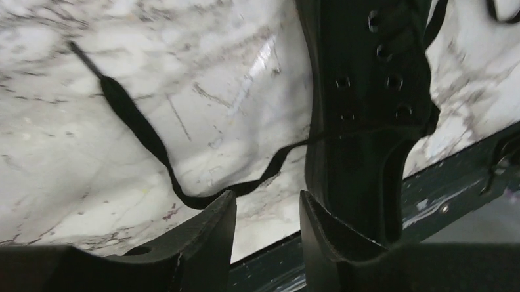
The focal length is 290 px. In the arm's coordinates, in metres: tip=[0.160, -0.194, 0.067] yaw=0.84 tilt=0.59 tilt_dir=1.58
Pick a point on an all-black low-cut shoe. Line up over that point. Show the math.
All-black low-cut shoe: pixel (364, 33)
Where the gripper would land: (233, 153)
Gap right in the picture: about 0.060 m
Gap up in the picture: about 0.077 m
Picture right, in the arm's axes = (cos(yaw), sin(yaw)) = (cos(0.84), sin(0.84)) = (0.667, 0.745)
Picture up, in the arm's axes = (-sin(yaw), cos(yaw)) = (-0.745, 0.667)
Move = gap right * picture right + gap up * picture up = 0.060 * (0.667, 0.745) + 0.077 * (-0.745, 0.667) = (-0.017, 0.096) m
Goal = tip + move = (0.160, -0.194) + (-0.017, 0.096) = (0.143, -0.098) m
Distance to move = sqrt((-0.017)^2 + 0.096^2) = 0.097 m
Lined up to begin with (within 0.02 m)? 0.097 >= 0.02, so no
